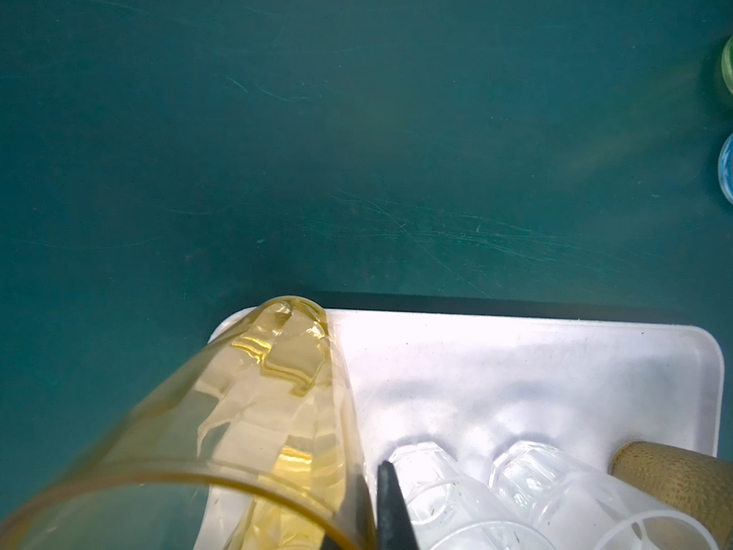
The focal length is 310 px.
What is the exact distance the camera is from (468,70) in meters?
0.222

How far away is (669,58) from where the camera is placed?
249mm

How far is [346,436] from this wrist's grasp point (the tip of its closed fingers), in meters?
0.107

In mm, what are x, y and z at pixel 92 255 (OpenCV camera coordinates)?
(-161, -10, 180)

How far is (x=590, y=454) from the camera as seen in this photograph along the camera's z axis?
0.750ft

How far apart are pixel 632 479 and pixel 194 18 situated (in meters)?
0.406

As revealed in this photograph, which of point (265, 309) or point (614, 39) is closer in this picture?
point (265, 309)

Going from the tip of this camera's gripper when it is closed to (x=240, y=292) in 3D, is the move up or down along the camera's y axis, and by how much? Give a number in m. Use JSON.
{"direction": "up", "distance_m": 0.047}

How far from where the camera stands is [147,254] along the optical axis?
18.5 cm

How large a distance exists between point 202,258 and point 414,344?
0.474ft

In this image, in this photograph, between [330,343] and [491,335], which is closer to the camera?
[330,343]

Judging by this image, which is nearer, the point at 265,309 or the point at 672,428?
the point at 265,309

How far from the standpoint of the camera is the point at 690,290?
24.9cm

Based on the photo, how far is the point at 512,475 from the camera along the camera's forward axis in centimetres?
20.6

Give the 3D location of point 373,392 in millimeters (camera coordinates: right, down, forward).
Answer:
(4, 74, 201)

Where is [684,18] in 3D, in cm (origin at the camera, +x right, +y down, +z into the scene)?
(23.8, -17.9, 25.2)

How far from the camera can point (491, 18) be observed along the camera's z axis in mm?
226

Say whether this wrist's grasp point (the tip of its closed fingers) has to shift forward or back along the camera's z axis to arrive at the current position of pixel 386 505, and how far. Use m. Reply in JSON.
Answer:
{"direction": "back", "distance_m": 0.018}

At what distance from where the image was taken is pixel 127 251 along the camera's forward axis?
18.3 cm

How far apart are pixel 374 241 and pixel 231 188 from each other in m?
0.094

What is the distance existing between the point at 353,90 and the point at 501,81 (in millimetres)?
104

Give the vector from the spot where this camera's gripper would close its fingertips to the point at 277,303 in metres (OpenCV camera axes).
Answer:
(-0.055, -0.041, 0.105)

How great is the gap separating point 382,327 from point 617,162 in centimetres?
21.2

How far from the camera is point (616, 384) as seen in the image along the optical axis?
0.764ft

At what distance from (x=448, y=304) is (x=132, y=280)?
20.0cm
